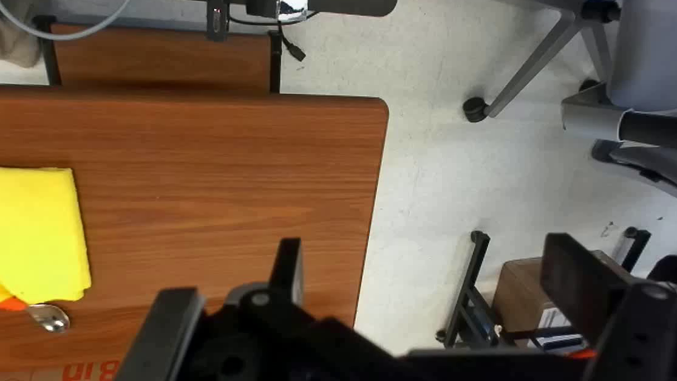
Out of the spot at pixel (102, 172) and the spot at pixel (336, 228), the one further from the camera is the spot at pixel (336, 228).
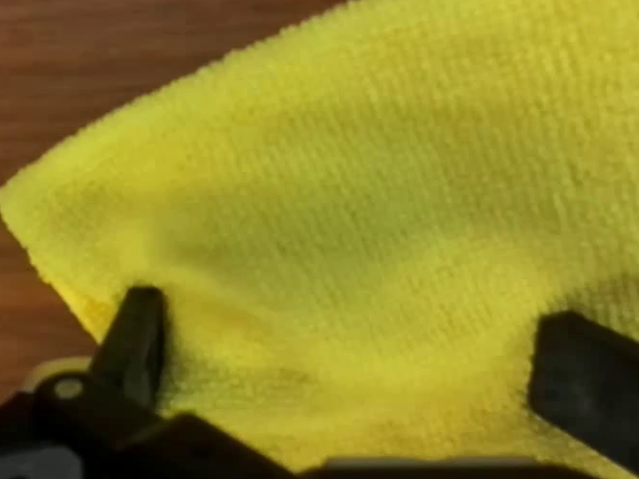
Out of the spot at pixel (413, 406) and the spot at pixel (209, 185), the one further from the camera is the spot at pixel (413, 406).
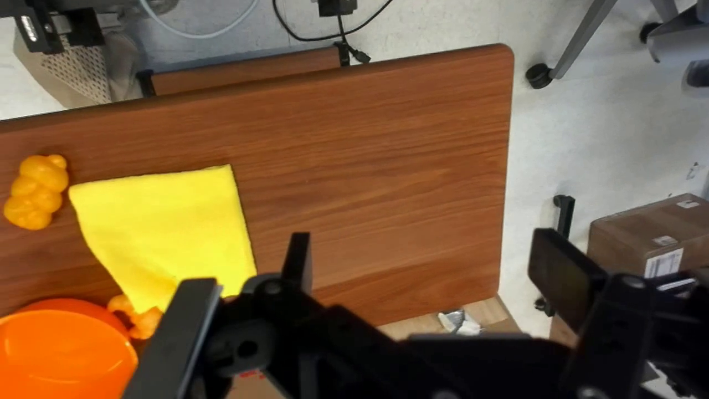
Out of the spot at pixel (514, 349) and the spot at pixel (564, 65), the one further from the camera is the spot at pixel (564, 65).
